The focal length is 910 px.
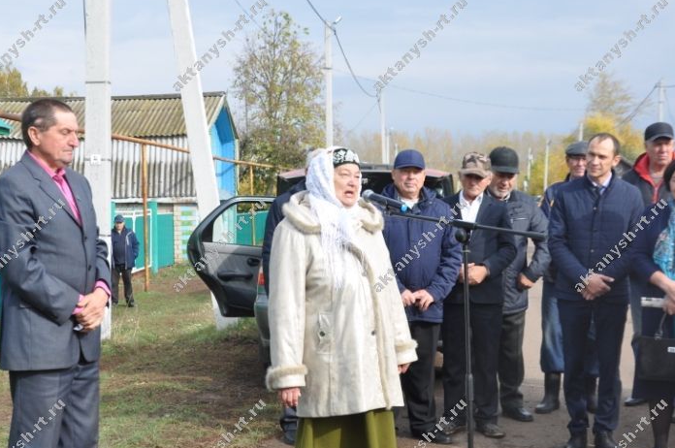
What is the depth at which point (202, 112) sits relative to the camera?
39.8 ft

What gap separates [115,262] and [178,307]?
4.61ft

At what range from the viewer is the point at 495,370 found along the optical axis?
6883mm

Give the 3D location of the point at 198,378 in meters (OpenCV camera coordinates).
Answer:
(-1.35, 1.50, 8.75)

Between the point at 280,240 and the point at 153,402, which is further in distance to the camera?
the point at 153,402

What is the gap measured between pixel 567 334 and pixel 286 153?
30.6m

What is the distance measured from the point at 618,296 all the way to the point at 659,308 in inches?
15.1

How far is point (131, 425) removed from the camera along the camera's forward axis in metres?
6.77

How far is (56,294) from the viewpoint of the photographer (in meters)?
3.91

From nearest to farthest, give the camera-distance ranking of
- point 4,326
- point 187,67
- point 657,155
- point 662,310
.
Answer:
point 4,326 < point 662,310 < point 657,155 < point 187,67

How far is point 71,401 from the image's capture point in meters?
4.20

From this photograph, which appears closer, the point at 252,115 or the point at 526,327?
the point at 526,327

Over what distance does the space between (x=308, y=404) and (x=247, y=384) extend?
14.0 feet

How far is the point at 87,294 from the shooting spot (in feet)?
13.8

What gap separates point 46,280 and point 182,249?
21.4 meters

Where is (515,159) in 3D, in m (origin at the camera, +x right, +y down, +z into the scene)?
(1.44, -0.52, 7.39)

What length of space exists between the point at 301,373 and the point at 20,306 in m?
1.30

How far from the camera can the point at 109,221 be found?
10.7 metres

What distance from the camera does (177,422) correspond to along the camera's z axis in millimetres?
6911

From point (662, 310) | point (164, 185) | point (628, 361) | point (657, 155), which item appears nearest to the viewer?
point (662, 310)

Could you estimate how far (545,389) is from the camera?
7866mm

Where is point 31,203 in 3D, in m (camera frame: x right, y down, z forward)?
(-1.33, -0.09, 3.91)

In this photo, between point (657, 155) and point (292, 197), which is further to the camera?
point (657, 155)
